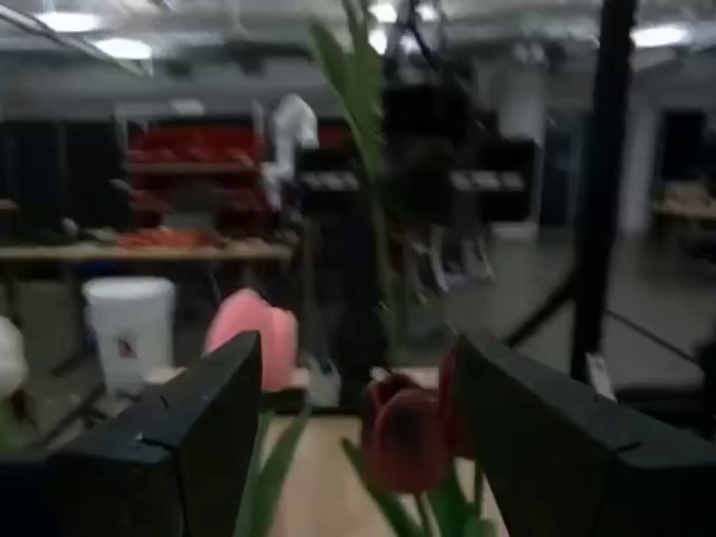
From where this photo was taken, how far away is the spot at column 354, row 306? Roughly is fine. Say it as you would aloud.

seventy-five centimetres

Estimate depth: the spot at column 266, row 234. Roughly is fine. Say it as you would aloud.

three hundred eleven centimetres

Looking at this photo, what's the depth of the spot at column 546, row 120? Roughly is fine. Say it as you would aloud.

five hundred thirty-three centimetres

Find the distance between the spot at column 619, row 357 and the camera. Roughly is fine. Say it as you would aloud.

three hundred twenty-four centimetres

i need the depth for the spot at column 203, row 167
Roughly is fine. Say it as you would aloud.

three hundred eighty-one centimetres

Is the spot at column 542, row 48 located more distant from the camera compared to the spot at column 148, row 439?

yes

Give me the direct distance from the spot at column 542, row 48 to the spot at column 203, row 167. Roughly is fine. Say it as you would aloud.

three hundred seventy-six centimetres

